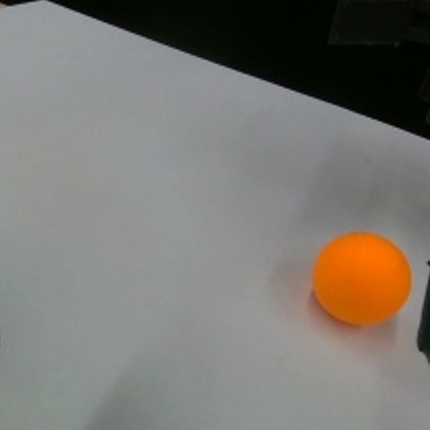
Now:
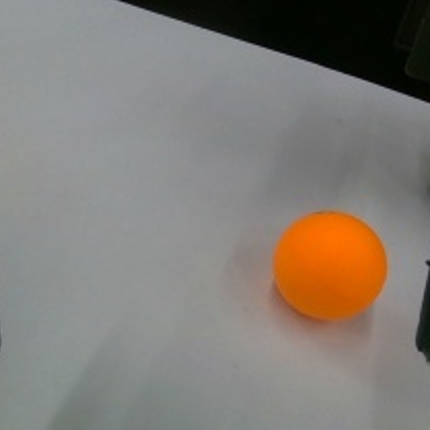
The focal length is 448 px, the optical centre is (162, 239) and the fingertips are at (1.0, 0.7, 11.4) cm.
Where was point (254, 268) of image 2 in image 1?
[294, 281]
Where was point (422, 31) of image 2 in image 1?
out of view
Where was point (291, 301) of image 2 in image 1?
[328, 308]
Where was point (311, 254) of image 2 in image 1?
[347, 267]
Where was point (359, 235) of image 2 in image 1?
[387, 252]
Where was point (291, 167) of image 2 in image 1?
[324, 198]
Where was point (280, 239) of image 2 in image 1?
[319, 255]
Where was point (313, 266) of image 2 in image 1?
[349, 276]
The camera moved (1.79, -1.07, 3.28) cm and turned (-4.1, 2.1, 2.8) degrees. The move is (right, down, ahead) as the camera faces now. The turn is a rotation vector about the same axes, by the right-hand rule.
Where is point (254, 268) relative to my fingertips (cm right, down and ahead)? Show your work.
Match in image 1: (294, 281)
Lens distortion: small
Corrected for the turn = (294, 281) rotated by (4.1, -2.1, -2.8) degrees = (277, 243)
Shift in y = 243 - 268 = -25 px
Pixels from centre = 243 - 239 = 4 px
Depth = (focal length × move down - pixels from centre × move ahead) / shift = (448 × (-1.07) - 4 × 3.28) / (-25) = (-479.36 - 13.12) / (-25) = -492.48 / (-25) = 19.7 cm
Right of the camera = (x - centre x) × depth / focal length = (254 - 162) × 19.7 / 448 = 4.0 cm
Down from the camera = (y - centre y) × depth / focal length = (268 - 239) × 19.7 / 448 = 1.3 cm
Offset = (right, down, depth) - fingertips = (4.0, 1.3, 19.7) - (1.0, 0.7, 11.4) = (3.0, 0.6, 8.3) cm
Between the fingers? no
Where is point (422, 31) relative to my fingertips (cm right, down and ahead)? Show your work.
Match in image 1: out of view, so can't triangulate
Depth ≈ 12.0 cm
Right of the camera = (x - centre x) × depth / focal length = (422 - 162) × 12.0 / 448 = 7.0 cm
Down from the camera = (y - centre y) × depth / focal length = (31 - 239) × 12.0 / 448 = -5.6 cm
Offset = (right, down, depth) - fingertips = (7.0, -5.6, 12.0) - (1.0, 0.7, 11.4) = (6.0, -6.3, 0.6) cm
Between the fingers? no
